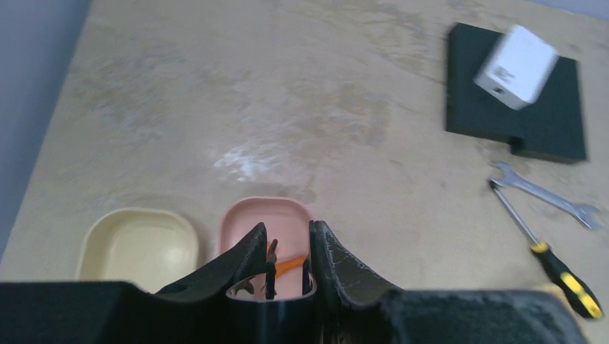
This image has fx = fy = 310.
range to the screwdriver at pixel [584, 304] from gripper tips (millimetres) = 418
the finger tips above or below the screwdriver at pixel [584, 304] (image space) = above
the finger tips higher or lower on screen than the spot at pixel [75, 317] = higher
